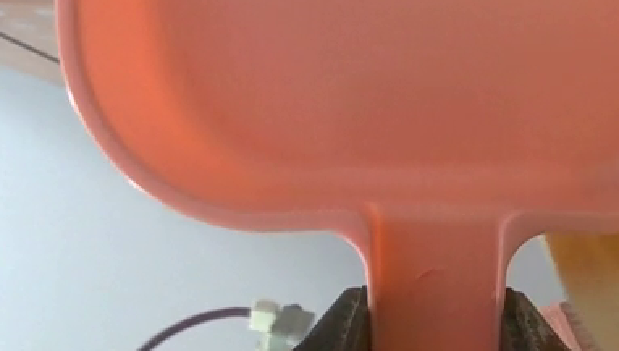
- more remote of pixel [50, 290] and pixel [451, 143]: pixel [50, 290]
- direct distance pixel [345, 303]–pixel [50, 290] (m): 0.954
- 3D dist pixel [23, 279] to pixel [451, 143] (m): 0.960
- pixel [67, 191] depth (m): 0.983
